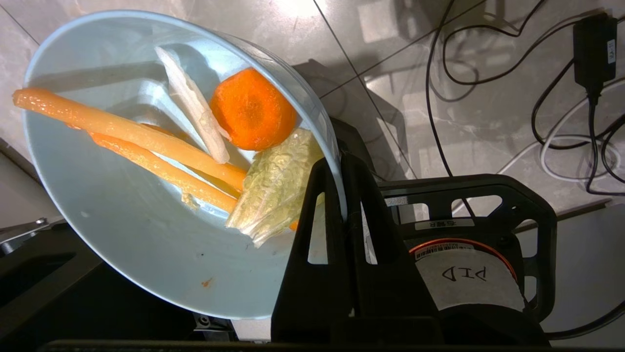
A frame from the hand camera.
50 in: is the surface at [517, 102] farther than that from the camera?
No.
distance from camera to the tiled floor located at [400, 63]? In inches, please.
25.0 in.
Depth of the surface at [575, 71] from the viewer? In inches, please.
23.0 in.
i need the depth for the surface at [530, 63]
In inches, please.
23.4 in.
